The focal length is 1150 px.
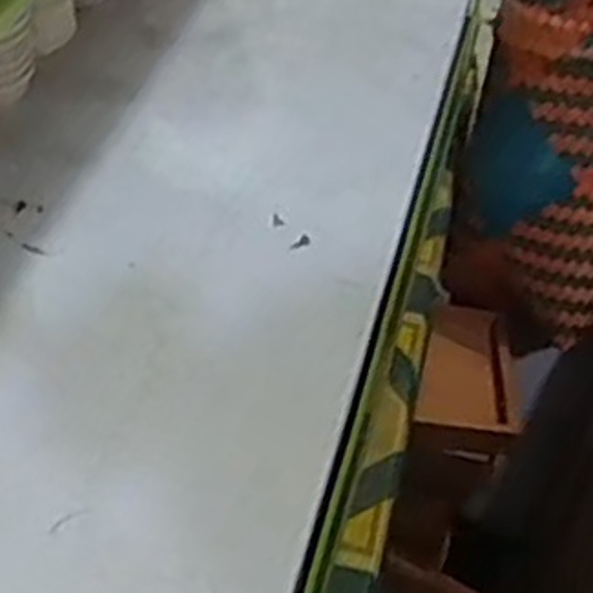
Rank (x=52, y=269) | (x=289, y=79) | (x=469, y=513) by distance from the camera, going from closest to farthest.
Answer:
1. (x=52, y=269)
2. (x=289, y=79)
3. (x=469, y=513)

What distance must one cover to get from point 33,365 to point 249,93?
0.33 meters

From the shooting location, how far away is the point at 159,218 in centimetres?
78.9

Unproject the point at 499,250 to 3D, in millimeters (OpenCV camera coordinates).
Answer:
(177, -40, 1003)

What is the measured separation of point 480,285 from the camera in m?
1.03

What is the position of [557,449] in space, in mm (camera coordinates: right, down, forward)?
(227, 133, 992)

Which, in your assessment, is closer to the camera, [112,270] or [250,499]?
[250,499]

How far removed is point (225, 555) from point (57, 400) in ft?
0.45

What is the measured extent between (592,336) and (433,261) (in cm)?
18.6

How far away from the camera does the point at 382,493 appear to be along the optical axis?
77.5 centimetres

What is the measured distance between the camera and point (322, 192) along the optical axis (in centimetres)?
80.3

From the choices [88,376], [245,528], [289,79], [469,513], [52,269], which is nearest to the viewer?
[245,528]

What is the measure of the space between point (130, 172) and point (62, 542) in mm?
329

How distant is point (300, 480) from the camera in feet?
2.04

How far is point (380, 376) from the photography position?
2.765 feet

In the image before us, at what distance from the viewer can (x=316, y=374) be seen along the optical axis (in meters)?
0.68

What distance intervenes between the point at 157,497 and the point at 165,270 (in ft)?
0.62

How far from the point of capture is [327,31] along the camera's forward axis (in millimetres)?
992

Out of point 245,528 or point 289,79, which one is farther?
point 289,79

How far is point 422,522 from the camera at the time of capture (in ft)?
3.42

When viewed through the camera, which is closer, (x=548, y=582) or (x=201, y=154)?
(x=201, y=154)

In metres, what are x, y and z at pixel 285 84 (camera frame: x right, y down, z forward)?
(-0.009, -0.165, 0.902)

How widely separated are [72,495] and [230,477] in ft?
0.28
